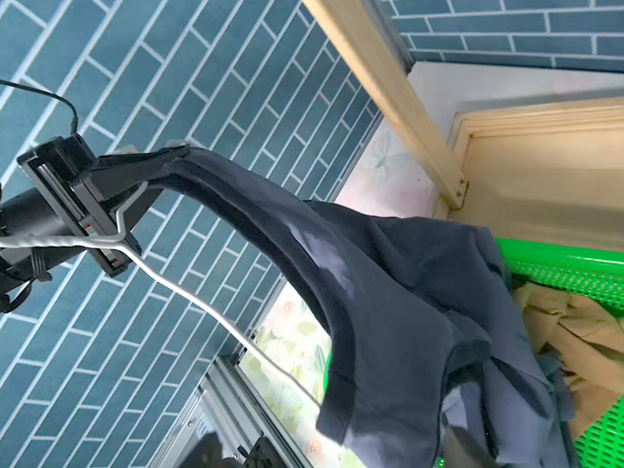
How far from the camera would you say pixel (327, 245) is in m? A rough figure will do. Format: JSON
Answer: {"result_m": 0.25}
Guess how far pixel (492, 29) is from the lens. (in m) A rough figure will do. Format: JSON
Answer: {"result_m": 0.61}
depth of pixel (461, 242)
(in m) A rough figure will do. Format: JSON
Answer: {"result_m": 0.41}
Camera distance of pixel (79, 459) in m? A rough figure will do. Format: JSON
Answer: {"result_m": 0.67}
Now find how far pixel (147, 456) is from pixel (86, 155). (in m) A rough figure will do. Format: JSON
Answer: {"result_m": 0.71}
